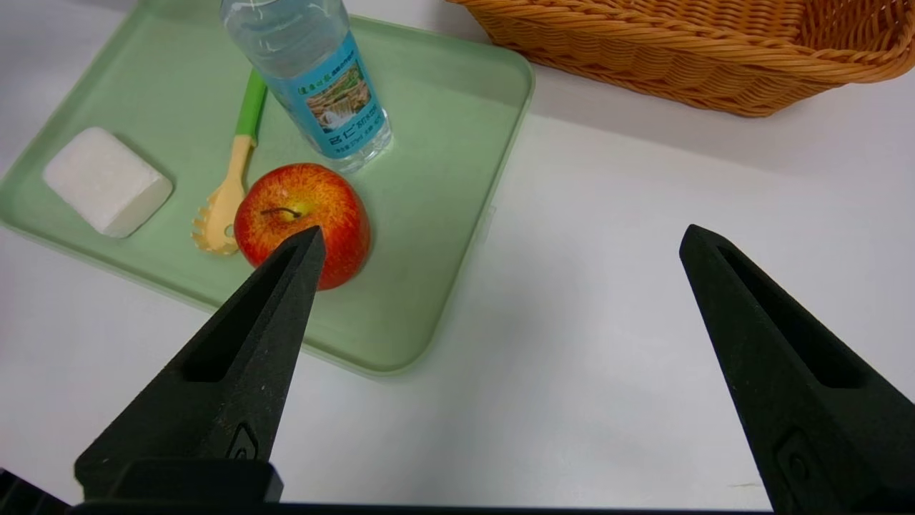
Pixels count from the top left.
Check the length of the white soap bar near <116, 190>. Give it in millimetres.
85 mm.
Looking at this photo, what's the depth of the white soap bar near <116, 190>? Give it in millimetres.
337 mm.
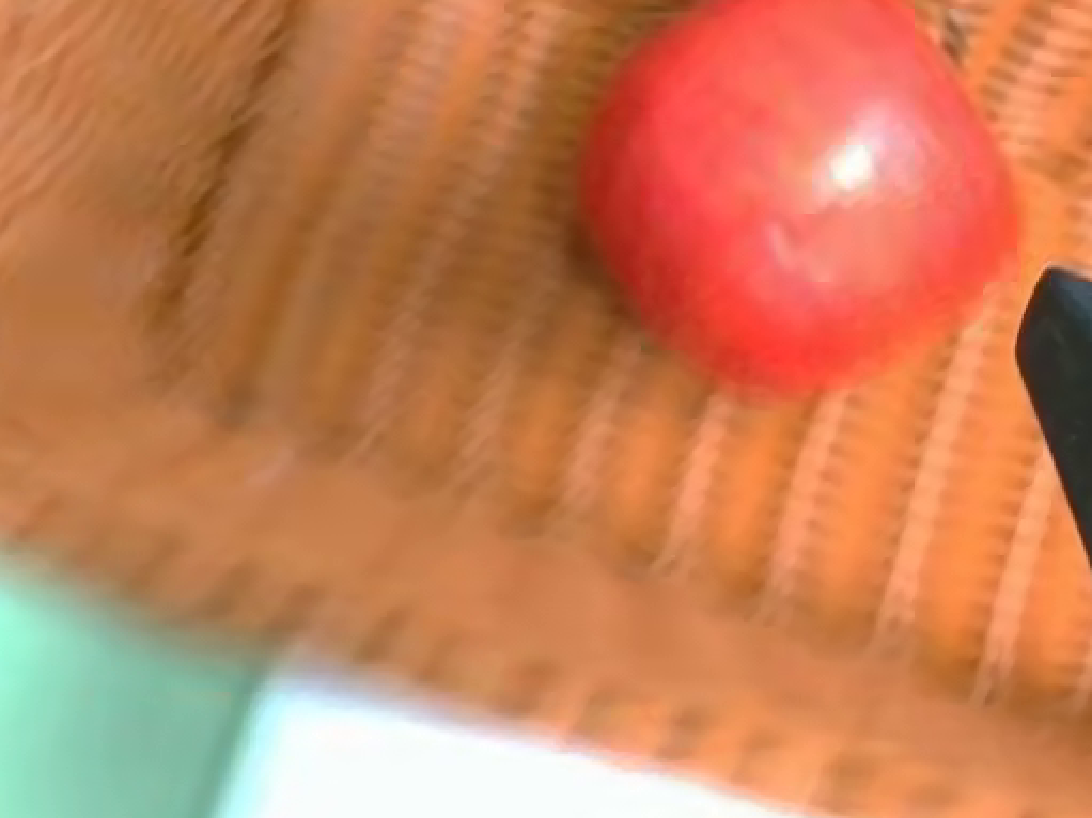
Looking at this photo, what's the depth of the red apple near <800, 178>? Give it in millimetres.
258 mm.
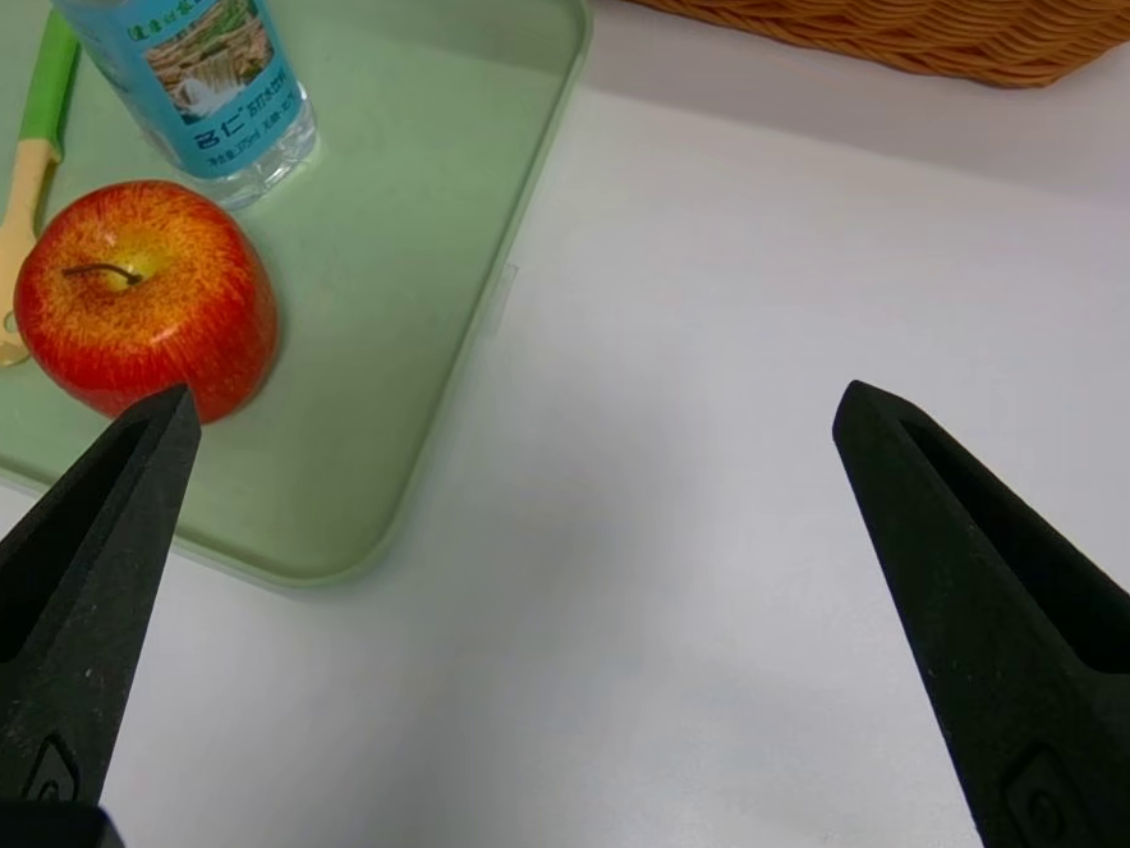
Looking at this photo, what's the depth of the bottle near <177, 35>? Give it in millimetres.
249 mm.
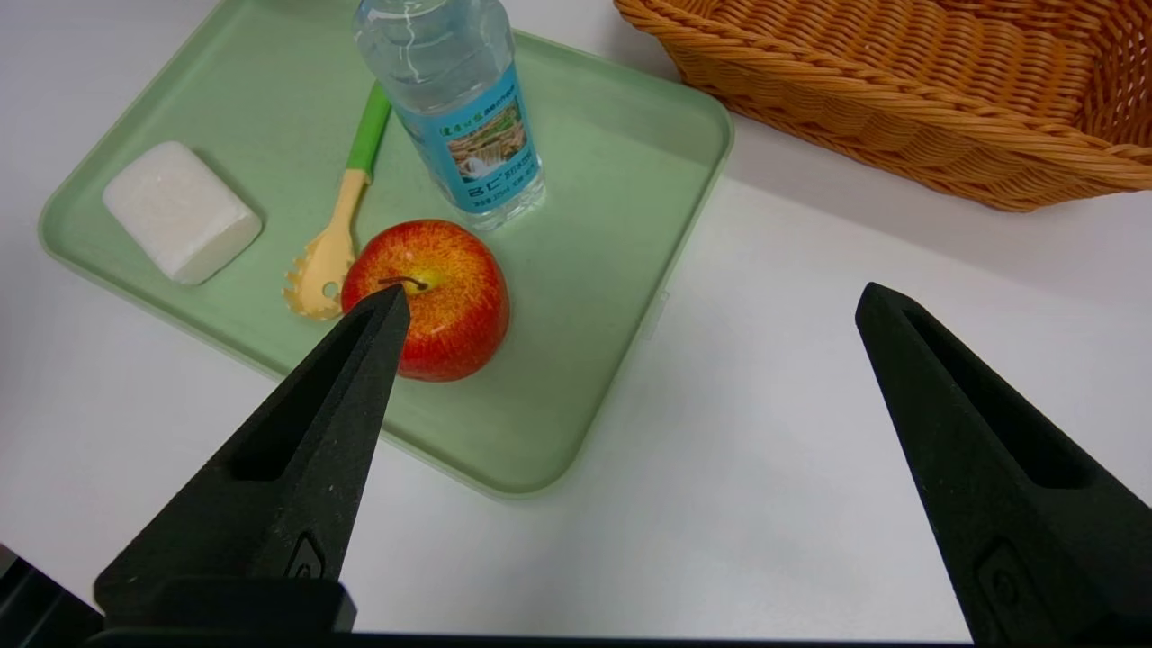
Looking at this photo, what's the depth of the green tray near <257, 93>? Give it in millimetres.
402 mm.
